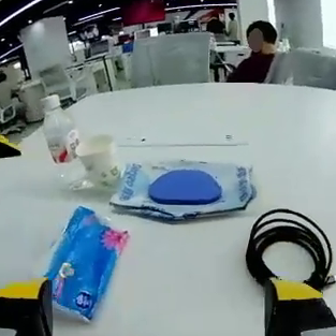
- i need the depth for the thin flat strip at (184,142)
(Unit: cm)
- About 51.7 cm.
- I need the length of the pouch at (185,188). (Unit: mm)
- About 214 mm.
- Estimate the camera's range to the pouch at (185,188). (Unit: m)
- About 0.357 m.
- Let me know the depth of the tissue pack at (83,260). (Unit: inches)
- About 10.2 in.
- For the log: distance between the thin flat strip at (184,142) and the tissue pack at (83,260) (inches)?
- About 14.0 in.
